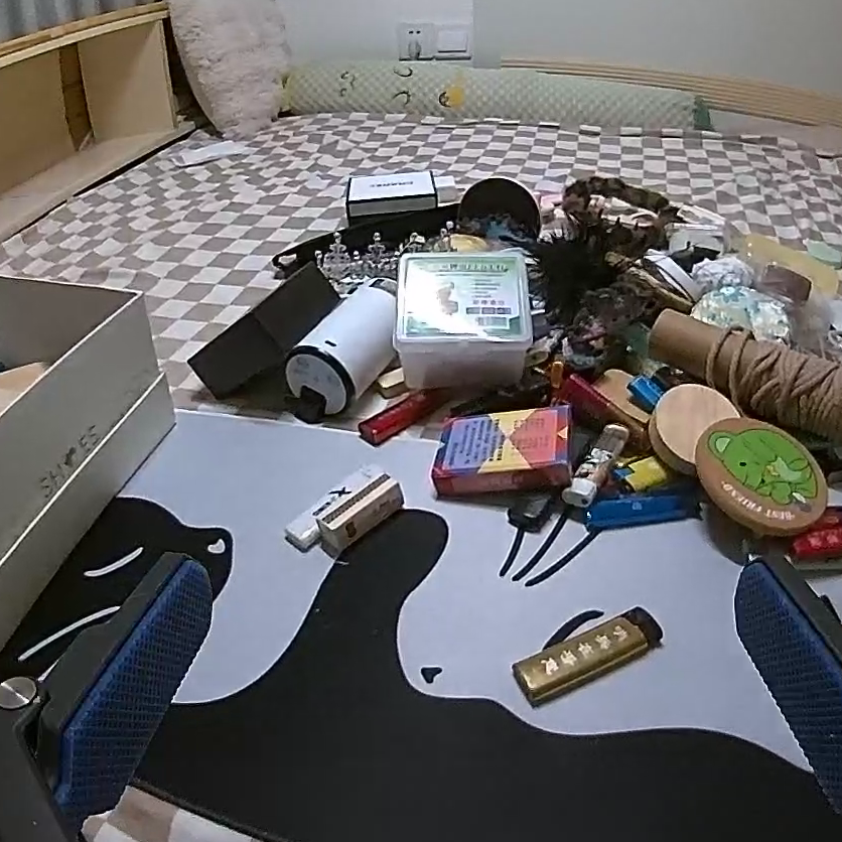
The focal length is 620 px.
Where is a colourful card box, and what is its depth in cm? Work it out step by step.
Position in the image: (507, 454)
Opposite edges: (435, 460), (569, 446)
Apparent size = √((569 - 435)² + (460 - 446)²) = 135 px
Physical size ≈ 8.8 cm
Depth = focal length · physical size / apparent size = 620 · 8.8 / 135 = 40.4 cm
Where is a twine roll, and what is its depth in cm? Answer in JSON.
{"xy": [774, 377], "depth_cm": 40.1}
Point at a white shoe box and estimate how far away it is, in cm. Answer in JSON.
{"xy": [68, 414], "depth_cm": 34.3}
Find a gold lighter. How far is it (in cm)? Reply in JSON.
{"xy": [587, 654], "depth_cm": 29.3}
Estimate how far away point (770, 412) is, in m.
0.411
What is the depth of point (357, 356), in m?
0.467
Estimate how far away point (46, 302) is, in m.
0.434
